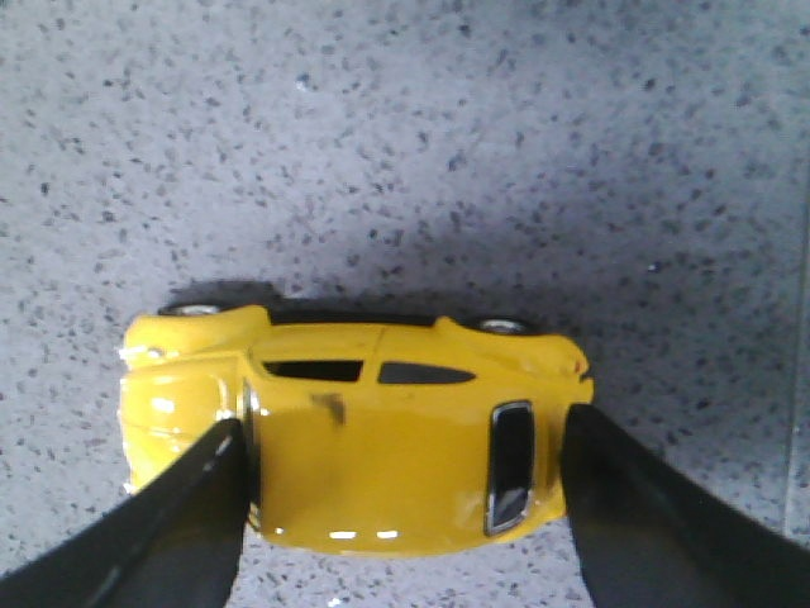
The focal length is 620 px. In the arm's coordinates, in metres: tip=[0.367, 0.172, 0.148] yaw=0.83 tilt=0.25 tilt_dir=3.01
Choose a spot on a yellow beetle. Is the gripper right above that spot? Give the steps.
Yellow beetle: at (403, 440)
Where the gripper would land: (417, 460)
Offset right in the image: about -0.002 m
Offset up in the image: about 0.005 m
Image right, in the arm's axes = (cos(yaw), sin(yaw)) = (cos(0.83), sin(0.83)) = (0.675, 0.738)
Image up, in the arm's axes = (-sin(yaw), cos(yaw)) = (-0.738, 0.675)
Move = offset right * image right + offset up * image up = -0.002 * (0.675, 0.738) + 0.005 * (-0.738, 0.675) = (-0.005, 0.002) m
Goal = tip + move = (0.367, 0.172) + (-0.005, 0.002) = (0.362, 0.174) m
Distance to move = sqrt((-0.005)^2 + 0.002^2) = 0.005 m
Lined up (within 0.02 m)? 0.005 < 0.02, so yes
